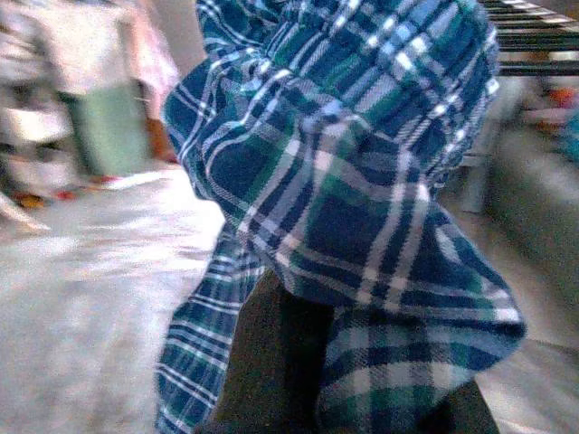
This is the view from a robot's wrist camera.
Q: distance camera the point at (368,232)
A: 6.0 cm
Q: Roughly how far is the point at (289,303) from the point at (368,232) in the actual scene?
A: 1.9 cm
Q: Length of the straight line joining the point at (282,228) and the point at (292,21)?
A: 5.4 cm
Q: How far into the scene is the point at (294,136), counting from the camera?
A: 7.1 cm
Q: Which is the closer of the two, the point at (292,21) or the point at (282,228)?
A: the point at (282,228)
